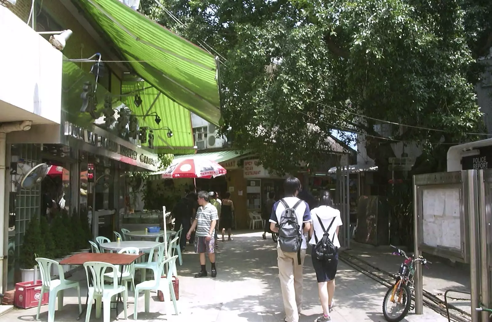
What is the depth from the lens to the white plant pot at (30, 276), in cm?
689.5
